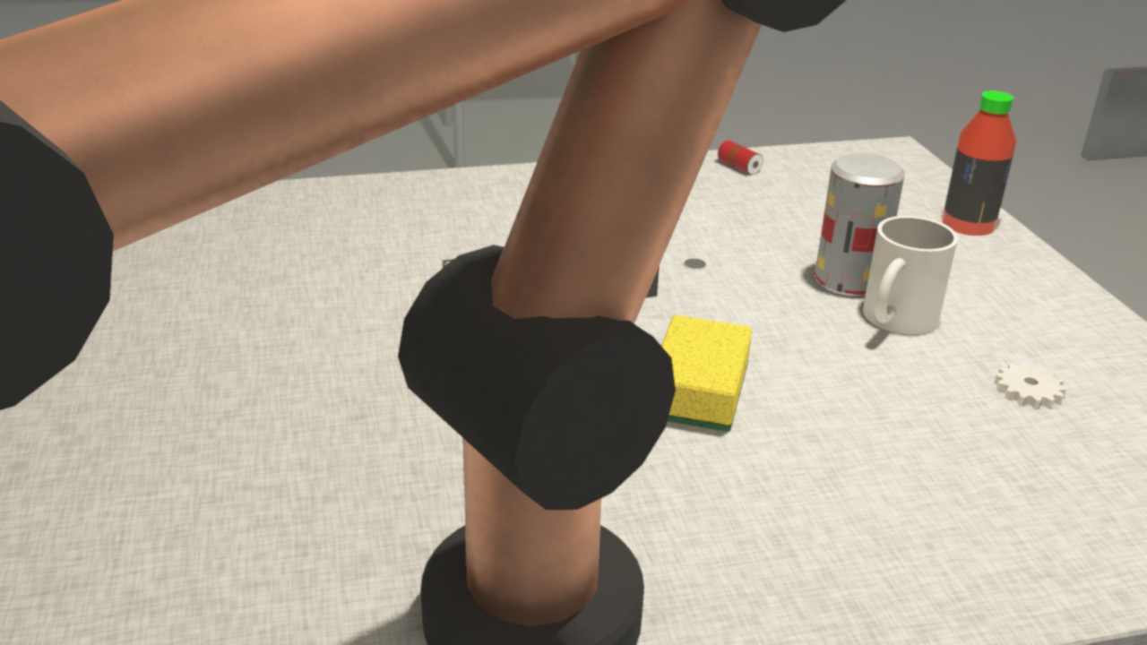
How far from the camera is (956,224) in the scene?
1.187 m

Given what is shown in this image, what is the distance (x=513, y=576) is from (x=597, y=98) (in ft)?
0.895

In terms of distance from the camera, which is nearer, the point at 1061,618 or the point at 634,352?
the point at 634,352

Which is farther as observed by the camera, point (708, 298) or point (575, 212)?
point (708, 298)

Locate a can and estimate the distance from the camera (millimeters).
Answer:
[855, 219], 1024 millimeters

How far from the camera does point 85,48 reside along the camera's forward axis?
1.228ft

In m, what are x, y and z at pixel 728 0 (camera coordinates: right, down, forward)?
(0.072, -0.149, 0.520)

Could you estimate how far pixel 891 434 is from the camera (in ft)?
2.894

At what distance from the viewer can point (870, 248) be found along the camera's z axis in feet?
3.401

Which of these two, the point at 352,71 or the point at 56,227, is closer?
the point at 56,227

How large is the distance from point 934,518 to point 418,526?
1.190ft

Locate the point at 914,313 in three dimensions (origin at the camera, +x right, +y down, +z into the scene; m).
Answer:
(0.302, -0.008, 1.000)

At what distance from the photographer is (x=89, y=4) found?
13.673 feet

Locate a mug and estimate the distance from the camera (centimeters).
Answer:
(909, 274), 98.2 centimeters

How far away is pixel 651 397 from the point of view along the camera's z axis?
1.942 ft

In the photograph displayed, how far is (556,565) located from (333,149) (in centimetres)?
29.7

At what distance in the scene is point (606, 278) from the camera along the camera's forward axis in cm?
56.0

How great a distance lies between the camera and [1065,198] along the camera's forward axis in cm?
289.5

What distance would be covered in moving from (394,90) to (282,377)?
543mm
